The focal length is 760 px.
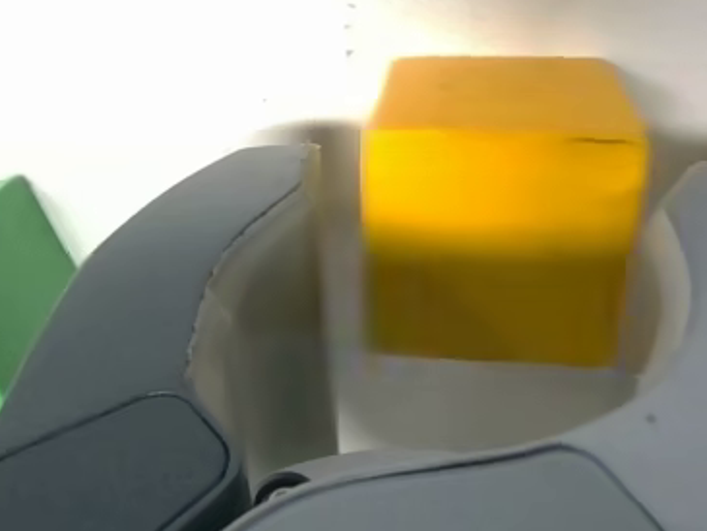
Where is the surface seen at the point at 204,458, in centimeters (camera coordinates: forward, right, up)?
(6.9, -1.4, -1.7)

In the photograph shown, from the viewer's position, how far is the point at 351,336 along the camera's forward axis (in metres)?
0.178

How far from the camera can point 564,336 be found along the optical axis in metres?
0.112

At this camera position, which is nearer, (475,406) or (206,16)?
(206,16)

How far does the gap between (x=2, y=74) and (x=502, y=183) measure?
4.45 inches

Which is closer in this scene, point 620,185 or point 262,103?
point 620,185

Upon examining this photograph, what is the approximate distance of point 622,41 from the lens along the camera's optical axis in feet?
0.447

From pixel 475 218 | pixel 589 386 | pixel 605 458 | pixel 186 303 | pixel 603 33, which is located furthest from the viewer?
pixel 589 386

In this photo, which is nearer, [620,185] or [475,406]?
[620,185]

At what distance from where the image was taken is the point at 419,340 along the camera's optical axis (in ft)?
0.381

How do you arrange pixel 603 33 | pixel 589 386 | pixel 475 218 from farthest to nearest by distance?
1. pixel 589 386
2. pixel 603 33
3. pixel 475 218

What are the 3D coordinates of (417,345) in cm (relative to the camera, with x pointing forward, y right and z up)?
(11.7, 1.0, -1.2)

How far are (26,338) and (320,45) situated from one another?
0.087 m

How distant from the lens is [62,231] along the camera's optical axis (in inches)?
6.88

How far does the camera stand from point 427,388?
0.183 meters

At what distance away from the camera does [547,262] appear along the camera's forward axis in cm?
10.7

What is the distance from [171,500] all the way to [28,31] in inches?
4.76

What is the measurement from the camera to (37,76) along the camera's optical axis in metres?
0.155

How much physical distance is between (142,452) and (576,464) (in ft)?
0.124

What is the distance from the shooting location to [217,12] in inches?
5.64

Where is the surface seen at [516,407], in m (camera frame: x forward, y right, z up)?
(0.179, 0.037, -0.033)
